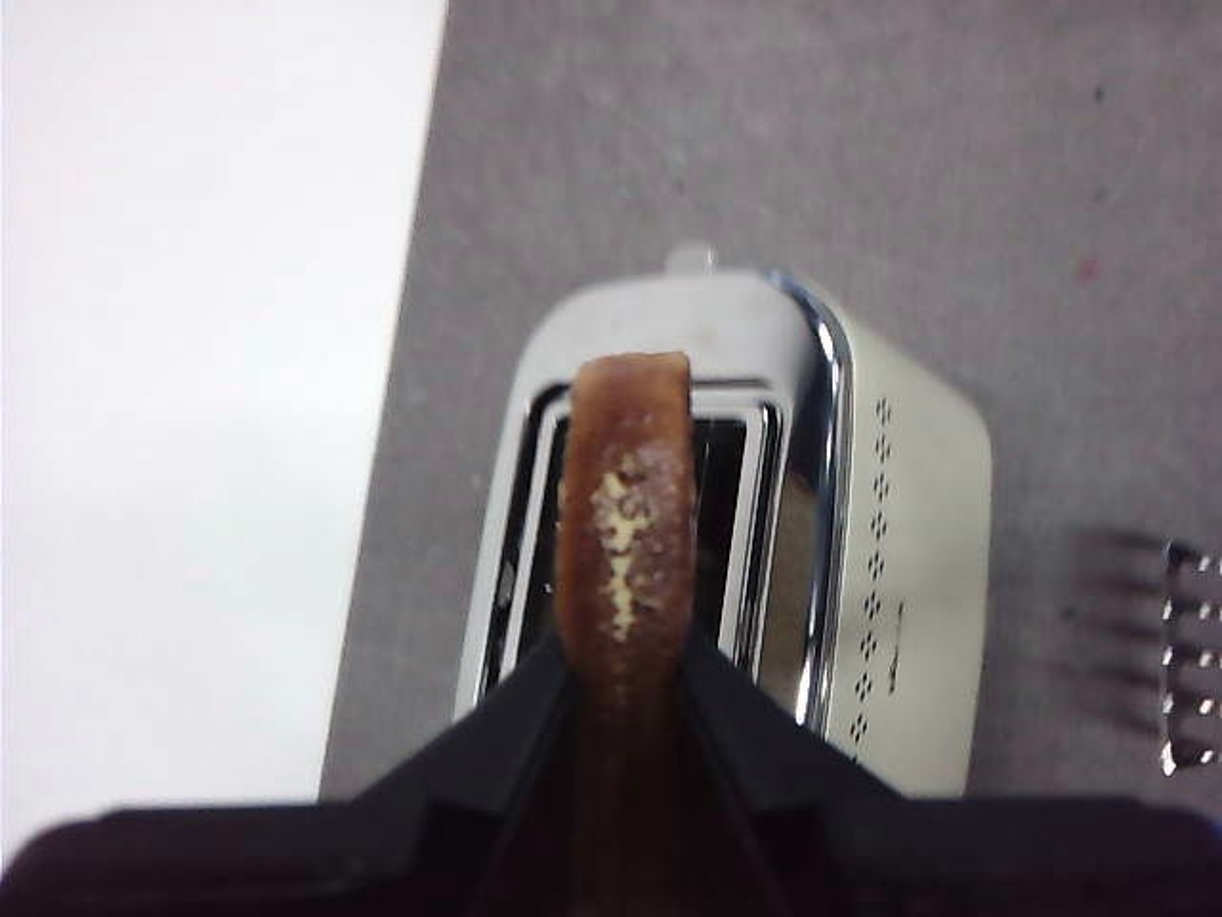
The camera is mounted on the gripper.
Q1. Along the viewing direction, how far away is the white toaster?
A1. It's about 28 centimetres away.

